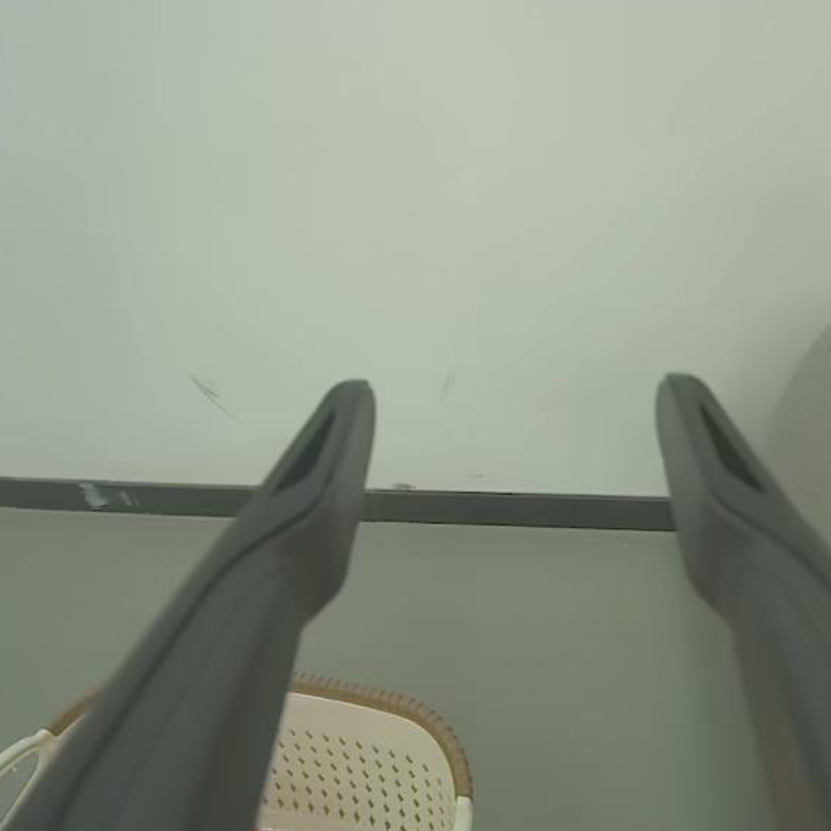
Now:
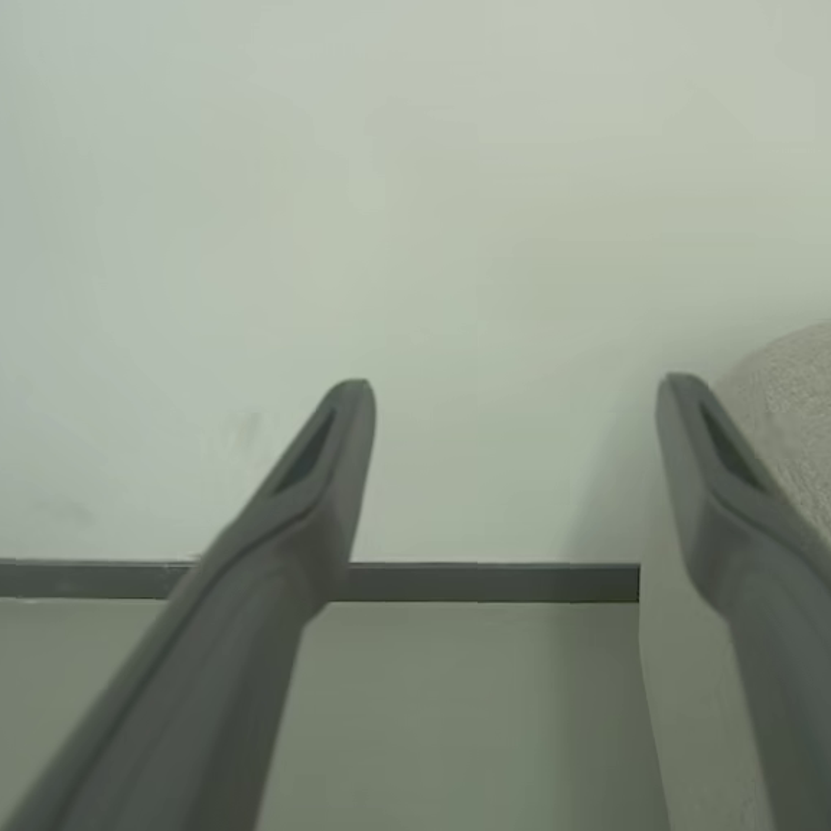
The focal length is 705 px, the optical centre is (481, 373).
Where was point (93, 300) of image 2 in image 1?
[346, 281]
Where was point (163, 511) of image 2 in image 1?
[374, 449]
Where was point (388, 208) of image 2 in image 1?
[570, 210]
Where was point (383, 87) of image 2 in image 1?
[573, 124]
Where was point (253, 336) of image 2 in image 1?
[460, 308]
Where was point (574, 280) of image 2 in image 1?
[709, 263]
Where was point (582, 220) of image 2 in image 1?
[716, 216]
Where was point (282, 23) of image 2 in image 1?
[505, 82]
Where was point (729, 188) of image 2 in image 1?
out of view
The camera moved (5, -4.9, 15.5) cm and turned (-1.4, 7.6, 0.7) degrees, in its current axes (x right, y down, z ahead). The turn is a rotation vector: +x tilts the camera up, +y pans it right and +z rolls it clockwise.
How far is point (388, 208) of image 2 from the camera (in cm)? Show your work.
In image 1: (570, 210)
Lens distortion: small
With the camera's turn undone = (570, 210) rotated by (1.4, -7.6, -0.7) degrees = (474, 193)
Parallax in x = 474 - 388 = 86 px
Pixels from centre = 474 - 481 = -7 px
Depth = (focal length × move right - pixels from centre × move ahead) / parallax = (705 × 5 - (-7) × 15.5) / 86 = (3525 - (-108.5)) / 86 = 3633.5 / 86 = 42.2 cm
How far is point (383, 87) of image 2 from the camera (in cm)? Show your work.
In image 1: (573, 124)
Lens distortion: small
With the camera's turn undone = (573, 124) rotated by (1.4, -7.6, -0.7) degrees = (476, 106)
Parallax in x = 476 - 383 = 93 px
Pixels from centre = 476 - 481 = -5 px
Depth = (focal length × move right - pixels from centre × move ahead) / parallax = (705 × 5 - (-5) × 15.5) / 93 = (3525 - (-77.5)) / 93 = 3602.5 / 93 = 38.7 cm
